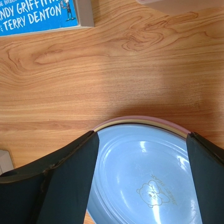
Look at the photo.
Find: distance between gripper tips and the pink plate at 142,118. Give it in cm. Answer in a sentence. The distance from the fingertips to the pink plate at 142,118 is 5.4 centimeters.
